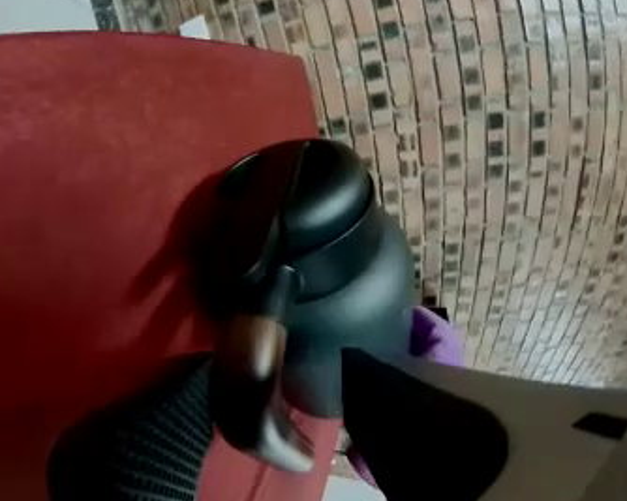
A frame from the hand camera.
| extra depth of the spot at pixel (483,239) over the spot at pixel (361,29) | 26cm. |
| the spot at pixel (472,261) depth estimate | 89cm. |
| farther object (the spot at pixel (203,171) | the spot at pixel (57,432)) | The spot at pixel (203,171). |
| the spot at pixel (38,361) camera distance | 8cm. |
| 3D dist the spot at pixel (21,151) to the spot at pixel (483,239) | 100cm. |
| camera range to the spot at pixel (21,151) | 7cm. |
